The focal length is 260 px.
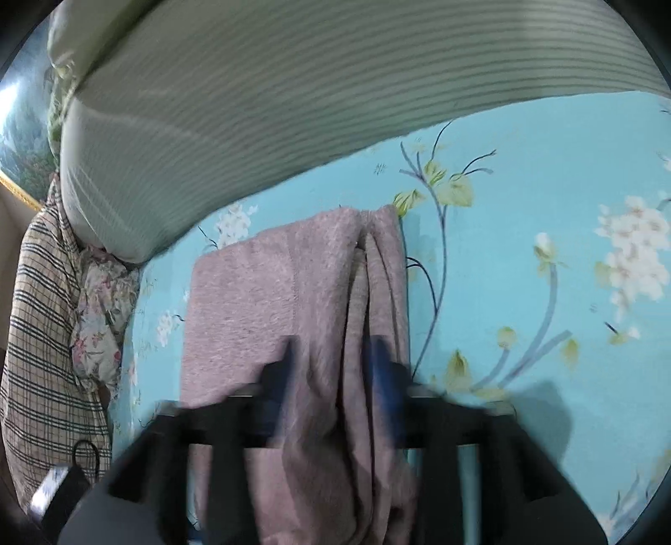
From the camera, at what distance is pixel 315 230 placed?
152 millimetres

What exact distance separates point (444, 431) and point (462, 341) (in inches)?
2.75

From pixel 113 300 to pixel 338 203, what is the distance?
72.1 cm

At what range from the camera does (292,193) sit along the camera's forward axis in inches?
9.92

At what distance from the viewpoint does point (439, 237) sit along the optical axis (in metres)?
0.145

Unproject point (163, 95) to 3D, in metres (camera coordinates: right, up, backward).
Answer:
(-0.188, 0.205, -0.185)

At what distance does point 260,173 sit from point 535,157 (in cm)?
27.9

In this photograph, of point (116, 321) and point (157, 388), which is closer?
point (157, 388)

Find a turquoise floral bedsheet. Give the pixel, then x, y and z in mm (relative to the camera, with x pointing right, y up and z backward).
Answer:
[524,260], at (99, 10, -108)

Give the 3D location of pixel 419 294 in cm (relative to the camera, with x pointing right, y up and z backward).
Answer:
(4.9, -0.8, -14.2)

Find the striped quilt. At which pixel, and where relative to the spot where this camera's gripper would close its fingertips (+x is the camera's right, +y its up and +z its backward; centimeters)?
(336, 84), offset (0.2, 21.0, -5.3)

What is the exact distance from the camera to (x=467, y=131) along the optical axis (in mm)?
150

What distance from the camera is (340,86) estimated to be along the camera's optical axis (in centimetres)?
18.3

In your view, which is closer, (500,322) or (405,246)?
(500,322)

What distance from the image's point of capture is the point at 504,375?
0.098 m

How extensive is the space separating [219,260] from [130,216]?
33.7cm

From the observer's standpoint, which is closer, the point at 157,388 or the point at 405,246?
the point at 405,246

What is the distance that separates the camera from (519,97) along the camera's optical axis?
0.129 meters

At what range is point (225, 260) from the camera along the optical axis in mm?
240
